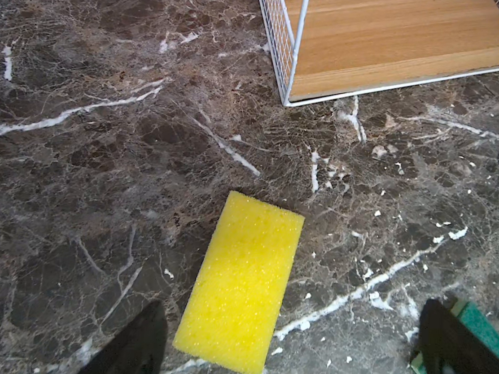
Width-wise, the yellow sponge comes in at 6.8 cm.
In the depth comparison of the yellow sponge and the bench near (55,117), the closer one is the yellow sponge.
